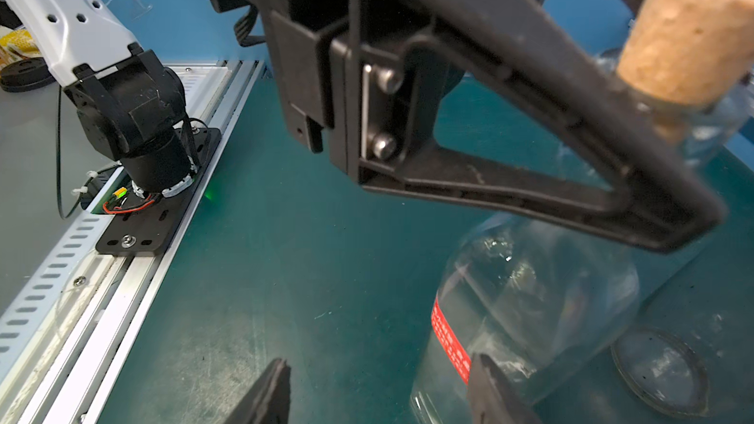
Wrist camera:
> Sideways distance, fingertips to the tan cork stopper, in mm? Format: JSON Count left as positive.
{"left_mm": -61}
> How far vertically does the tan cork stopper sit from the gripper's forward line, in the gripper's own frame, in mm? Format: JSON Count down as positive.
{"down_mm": -88}
